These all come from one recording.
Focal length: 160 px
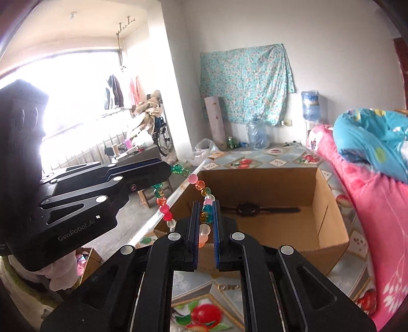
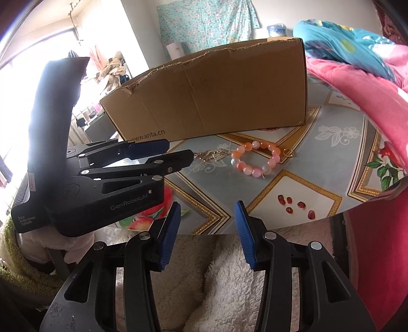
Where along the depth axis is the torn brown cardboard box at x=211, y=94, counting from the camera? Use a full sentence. From the lens, the torn brown cardboard box at x=211, y=94 is about 0.6 ft away.
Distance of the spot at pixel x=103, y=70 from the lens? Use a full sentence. The spot at pixel x=103, y=70 appears at a camera distance of 5.1 ft.
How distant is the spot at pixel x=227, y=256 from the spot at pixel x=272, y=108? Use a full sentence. The vector from the spot at pixel x=272, y=108 to the spot at pixel x=227, y=256 has a length of 0.5 ft.
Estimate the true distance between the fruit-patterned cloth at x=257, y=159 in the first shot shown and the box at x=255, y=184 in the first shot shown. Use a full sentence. As the crow flies, the fruit-patterned cloth at x=257, y=159 in the first shot shown to the box at x=255, y=184 in the first shot shown is 1.1 ft.
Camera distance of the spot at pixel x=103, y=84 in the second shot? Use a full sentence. Seen from the camera, the spot at pixel x=103, y=84 in the second shot lies at a depth of 5.0 ft.
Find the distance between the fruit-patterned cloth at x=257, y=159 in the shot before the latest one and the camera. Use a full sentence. The fruit-patterned cloth at x=257, y=159 in the shot before the latest one sits 2.3 ft from the camera.
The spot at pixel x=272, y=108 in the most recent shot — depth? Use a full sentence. The spot at pixel x=272, y=108 in the most recent shot lies at roughly 0.6 ft from the camera.
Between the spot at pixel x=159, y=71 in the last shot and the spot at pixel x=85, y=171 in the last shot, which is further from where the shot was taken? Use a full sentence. Between the spot at pixel x=85, y=171 in the last shot and the spot at pixel x=159, y=71 in the last shot, the greater distance from the camera belongs to the spot at pixel x=159, y=71 in the last shot.
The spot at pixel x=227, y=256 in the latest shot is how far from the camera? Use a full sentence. The camera sees the spot at pixel x=227, y=256 in the latest shot at a depth of 0.3 ft.
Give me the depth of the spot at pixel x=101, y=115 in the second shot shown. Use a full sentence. The distance from the camera to the spot at pixel x=101, y=115 in the second shot shown is 4.1 ft.
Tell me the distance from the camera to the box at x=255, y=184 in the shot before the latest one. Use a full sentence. The box at x=255, y=184 in the shot before the latest one is at a depth of 1.3 ft.
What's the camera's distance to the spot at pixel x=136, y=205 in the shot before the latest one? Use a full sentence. The depth of the spot at pixel x=136, y=205 in the shot before the latest one is 4.6 ft.
